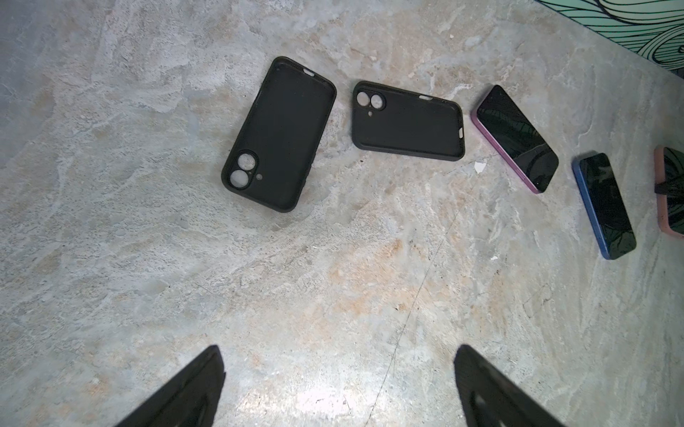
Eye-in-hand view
Which side of the image, right or left, is farther from the purple-edged phone?
a. left
b. right
a
Is a leftward sweep from the image centre the one that risks meeting the purple-edged phone?
a. no
b. yes
a
